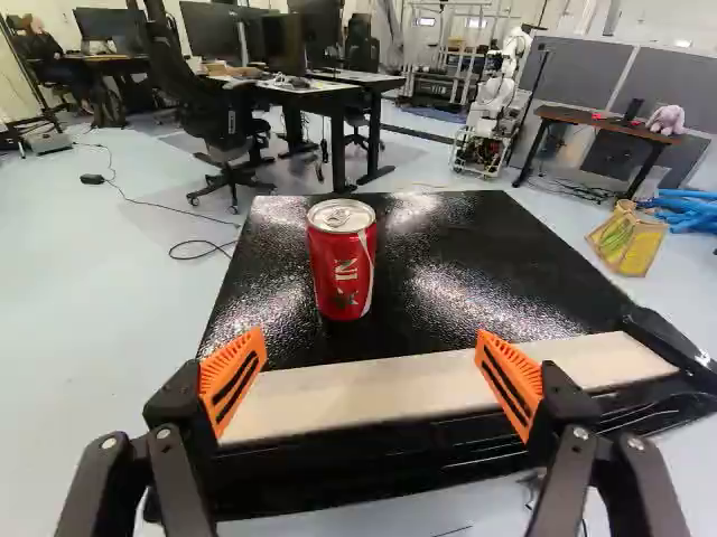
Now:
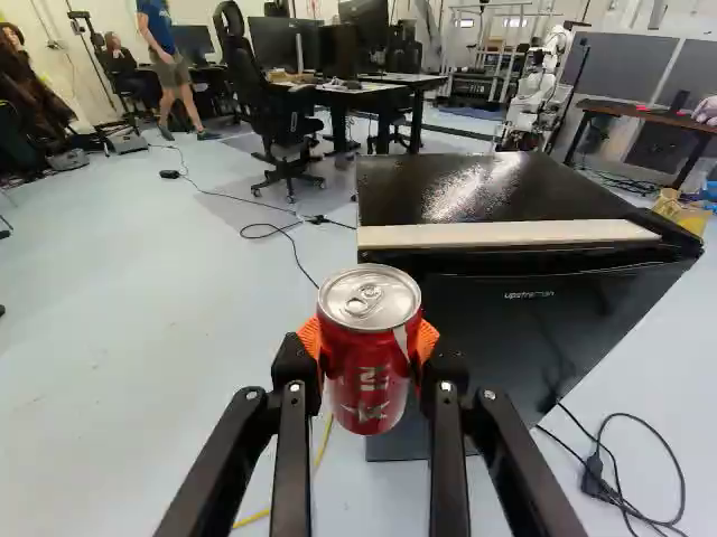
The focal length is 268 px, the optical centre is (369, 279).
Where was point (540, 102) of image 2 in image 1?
[499, 107]
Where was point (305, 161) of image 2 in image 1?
[254, 164]
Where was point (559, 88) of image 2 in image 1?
[518, 94]
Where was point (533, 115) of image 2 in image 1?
[493, 121]
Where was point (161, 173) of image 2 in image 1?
[82, 178]
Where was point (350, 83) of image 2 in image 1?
[296, 80]
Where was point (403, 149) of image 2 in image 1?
[364, 152]
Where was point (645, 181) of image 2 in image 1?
[600, 188]
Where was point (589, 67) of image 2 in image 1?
[547, 73]
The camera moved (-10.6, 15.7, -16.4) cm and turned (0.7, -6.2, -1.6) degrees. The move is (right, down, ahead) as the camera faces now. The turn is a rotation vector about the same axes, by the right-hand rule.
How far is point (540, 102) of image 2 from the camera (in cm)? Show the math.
In image 1: (499, 107)
Lens distortion: small
Without the rotation = (499, 107) rotated by (-0.7, 6.2, 1.6) degrees = (541, 105)
Parallax in y = 105 − 102 = 3 px, too small to triangulate
Depth ≈ 244.9 cm
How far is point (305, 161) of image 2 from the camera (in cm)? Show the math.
In image 1: (254, 164)
Lens distortion: small
Without the rotation = (254, 164) rotated by (-0.7, 6.2, 1.6) degrees = (290, 170)
Parallax in x = 290 − 305 = -15 px
Pixels from centre = 290 − 369 = -79 px
Depth = (focal length × move right − pixels from centre × move ahead) / parallax = (268 × (-10.6) − (-79) × (-16.4)) / (-15) = (-2840.8 − 1295.6) / (-15) = -4136.4 / (-15) = 275.8 cm
